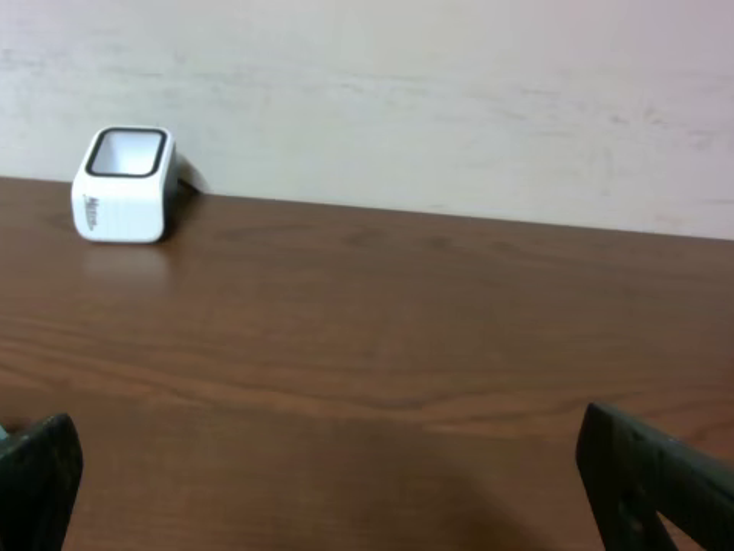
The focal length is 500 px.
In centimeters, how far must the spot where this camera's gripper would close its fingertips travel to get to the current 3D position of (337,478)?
19.9

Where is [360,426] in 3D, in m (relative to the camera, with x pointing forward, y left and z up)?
(0.310, 0.005, -0.094)

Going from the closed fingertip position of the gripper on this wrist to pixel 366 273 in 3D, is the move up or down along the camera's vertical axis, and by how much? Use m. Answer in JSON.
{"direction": "up", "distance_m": 0.037}

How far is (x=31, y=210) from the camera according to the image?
1.675 feet

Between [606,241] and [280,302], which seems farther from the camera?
[606,241]

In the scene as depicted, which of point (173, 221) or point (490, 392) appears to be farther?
point (173, 221)

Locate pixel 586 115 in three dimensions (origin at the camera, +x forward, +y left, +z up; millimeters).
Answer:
(536, -226, 166)

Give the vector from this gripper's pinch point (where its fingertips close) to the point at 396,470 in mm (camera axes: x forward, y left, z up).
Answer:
(192, -26, -77)

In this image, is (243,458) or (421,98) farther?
(421,98)

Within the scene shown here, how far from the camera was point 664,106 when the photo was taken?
20.91 inches

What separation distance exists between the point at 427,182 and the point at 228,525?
0.427 m

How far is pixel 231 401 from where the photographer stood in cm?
31.5

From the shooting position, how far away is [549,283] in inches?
19.15

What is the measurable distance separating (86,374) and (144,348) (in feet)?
0.139

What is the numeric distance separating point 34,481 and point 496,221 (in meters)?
0.566

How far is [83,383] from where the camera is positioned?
1.025 ft

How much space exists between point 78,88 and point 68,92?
0.61 inches

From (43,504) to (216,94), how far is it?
52.1 centimetres

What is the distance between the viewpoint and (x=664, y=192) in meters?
0.576

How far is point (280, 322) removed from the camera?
1.285 ft

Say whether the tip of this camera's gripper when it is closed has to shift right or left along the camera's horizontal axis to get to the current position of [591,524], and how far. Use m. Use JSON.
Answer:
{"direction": "right", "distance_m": 0.127}

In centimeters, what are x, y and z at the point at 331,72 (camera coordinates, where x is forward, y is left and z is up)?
(51.8, 3.8, 21.3)

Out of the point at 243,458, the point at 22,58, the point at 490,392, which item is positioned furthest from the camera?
the point at 22,58

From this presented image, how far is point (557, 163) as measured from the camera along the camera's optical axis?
0.562 m

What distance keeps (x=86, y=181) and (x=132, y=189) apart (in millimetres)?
44

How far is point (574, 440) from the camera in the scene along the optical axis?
1.057 ft

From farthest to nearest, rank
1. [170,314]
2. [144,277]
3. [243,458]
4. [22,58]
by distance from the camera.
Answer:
[22,58] > [144,277] > [170,314] > [243,458]
